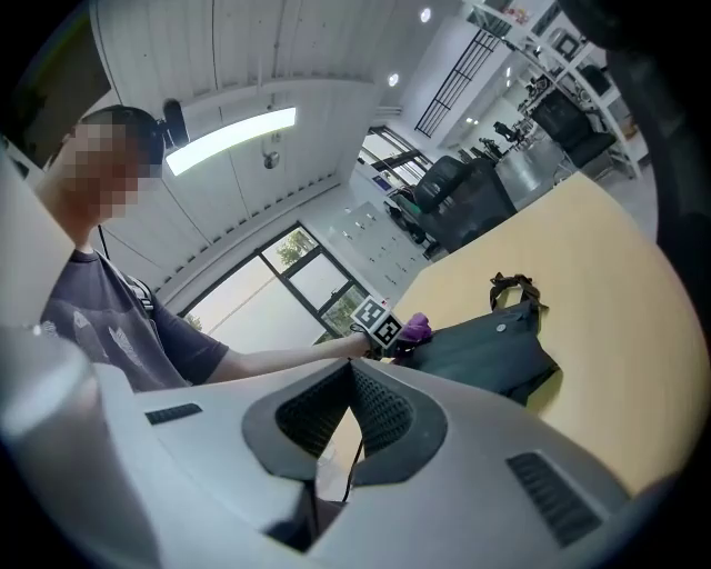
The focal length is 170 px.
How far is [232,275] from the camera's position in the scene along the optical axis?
2400 millimetres

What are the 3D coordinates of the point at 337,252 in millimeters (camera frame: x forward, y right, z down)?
(2902, -254, -491)

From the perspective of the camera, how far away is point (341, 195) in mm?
3165

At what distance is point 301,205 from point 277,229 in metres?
0.634

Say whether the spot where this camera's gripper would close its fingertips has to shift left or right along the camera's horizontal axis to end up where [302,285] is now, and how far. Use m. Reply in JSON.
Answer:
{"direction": "left", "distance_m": 0.797}

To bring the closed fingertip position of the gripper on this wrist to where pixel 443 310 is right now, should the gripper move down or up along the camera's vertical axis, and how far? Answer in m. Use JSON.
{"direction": "down", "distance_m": 0.046}

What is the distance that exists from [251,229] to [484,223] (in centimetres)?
279.1

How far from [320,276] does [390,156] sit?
384.4 cm

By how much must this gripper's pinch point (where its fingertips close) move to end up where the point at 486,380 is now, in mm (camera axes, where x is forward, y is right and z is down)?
(54, 177, 73)

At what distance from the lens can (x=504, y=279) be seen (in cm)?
30.6

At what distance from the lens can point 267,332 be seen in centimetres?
232.9

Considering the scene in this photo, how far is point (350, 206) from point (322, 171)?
0.840 m

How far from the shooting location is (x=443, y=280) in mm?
695

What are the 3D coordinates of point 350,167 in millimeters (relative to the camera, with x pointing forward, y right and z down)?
(2896, -22, -2204)

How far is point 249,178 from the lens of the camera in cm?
174.7

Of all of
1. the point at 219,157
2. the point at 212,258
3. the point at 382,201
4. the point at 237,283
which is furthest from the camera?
the point at 382,201

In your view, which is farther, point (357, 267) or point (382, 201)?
point (382, 201)

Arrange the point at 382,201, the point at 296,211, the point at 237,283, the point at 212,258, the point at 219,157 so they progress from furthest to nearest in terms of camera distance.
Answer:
the point at 382,201, the point at 296,211, the point at 237,283, the point at 212,258, the point at 219,157

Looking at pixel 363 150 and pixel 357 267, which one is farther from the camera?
pixel 363 150

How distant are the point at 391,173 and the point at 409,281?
3.029m

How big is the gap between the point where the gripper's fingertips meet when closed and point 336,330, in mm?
2664

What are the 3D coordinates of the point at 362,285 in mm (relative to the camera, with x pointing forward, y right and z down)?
(2985, 197, 75)

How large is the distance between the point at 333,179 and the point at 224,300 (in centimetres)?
299.0

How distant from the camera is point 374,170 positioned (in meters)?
3.640

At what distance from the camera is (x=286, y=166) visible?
205.8 cm

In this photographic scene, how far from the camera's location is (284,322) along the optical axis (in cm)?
244.2
